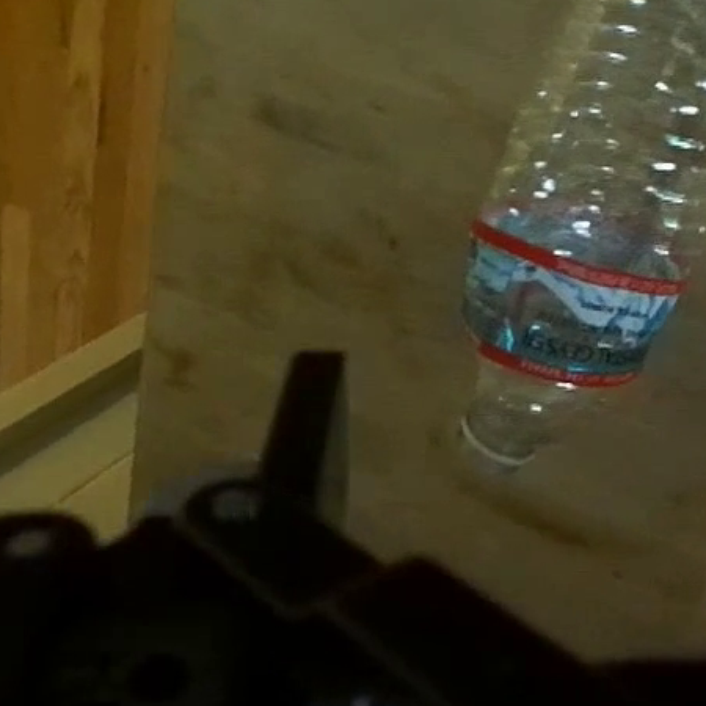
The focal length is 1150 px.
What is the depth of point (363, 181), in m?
0.439
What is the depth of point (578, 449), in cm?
43.9
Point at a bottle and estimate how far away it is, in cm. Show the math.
Pixel: (631, 131)
Opposite edges: (504, 160), (696, 250)
Size in pixels = √((696 − 504)² + (250 − 160)²) = 212 px
Physical size ≈ 6.5 cm
Depth = focal length × physical size / size in pixels = 1150 × 6.5 / 212 = 35.3 cm
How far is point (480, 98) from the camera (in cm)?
40.9
